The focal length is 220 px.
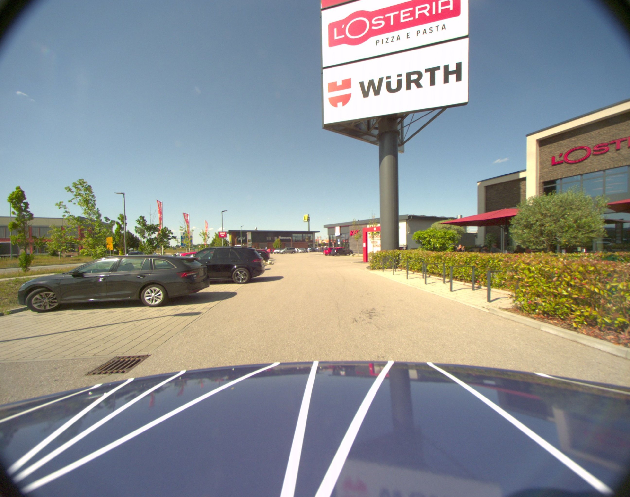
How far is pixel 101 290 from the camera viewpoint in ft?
19.3

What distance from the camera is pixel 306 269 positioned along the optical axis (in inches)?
700

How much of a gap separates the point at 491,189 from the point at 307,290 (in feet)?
65.9

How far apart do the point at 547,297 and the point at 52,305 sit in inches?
446

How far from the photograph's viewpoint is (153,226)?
1788 cm

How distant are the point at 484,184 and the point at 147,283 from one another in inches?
971

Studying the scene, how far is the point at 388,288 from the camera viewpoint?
8386 millimetres

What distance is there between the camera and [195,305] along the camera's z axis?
6.98 meters

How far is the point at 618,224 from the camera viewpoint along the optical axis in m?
14.5

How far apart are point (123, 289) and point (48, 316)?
6.37ft

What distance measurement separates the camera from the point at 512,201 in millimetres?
17949

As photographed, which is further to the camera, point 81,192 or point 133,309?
point 81,192

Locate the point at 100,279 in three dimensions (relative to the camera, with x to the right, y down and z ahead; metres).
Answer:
(-5.77, 0.76, 5.93)

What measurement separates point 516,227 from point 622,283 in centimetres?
441

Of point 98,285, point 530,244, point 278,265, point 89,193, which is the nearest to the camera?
point 98,285

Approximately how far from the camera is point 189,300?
7.65m

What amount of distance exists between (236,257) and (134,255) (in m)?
34.7

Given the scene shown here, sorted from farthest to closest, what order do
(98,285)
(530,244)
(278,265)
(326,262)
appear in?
(326,262), (278,265), (530,244), (98,285)

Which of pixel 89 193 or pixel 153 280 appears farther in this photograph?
pixel 89 193

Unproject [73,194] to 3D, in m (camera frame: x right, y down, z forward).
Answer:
(-13.41, -3.09, 12.19)

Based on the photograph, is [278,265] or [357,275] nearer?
[357,275]

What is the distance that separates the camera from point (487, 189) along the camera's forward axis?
19576mm

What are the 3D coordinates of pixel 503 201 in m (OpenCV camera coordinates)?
(15.69, -4.11, 18.52)
